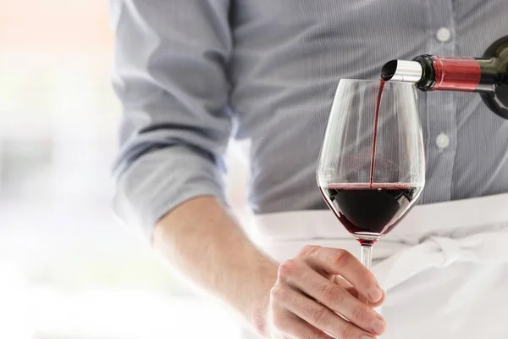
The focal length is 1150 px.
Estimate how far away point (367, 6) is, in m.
1.215
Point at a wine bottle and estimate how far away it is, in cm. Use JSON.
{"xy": [459, 75], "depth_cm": 95.7}
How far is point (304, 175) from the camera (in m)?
1.234
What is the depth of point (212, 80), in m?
1.329
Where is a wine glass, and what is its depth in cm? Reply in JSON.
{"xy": [372, 158], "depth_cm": 94.5}
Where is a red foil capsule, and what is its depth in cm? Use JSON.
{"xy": [456, 74], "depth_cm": 95.5}
